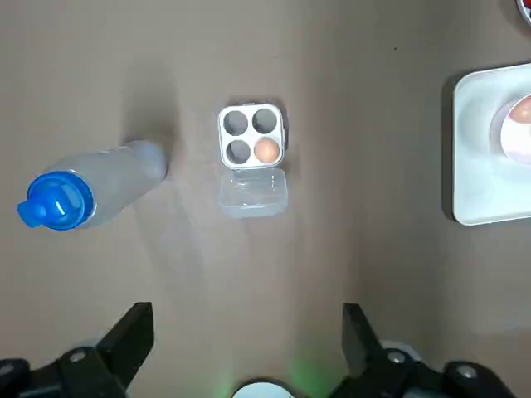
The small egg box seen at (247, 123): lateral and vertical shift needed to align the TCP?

Left: 2.9 cm, up: 13.2 cm.

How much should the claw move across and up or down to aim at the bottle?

Left: 19.1 cm, up: 4.1 cm.

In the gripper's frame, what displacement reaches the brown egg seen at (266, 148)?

Right: 0.2 cm, up: 9.1 cm, forward: 36.6 cm.

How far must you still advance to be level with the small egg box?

38.2 cm.

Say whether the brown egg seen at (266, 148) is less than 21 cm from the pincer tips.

No.

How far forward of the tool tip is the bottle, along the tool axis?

19.1 cm.

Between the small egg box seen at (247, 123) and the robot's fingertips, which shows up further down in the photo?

The robot's fingertips.

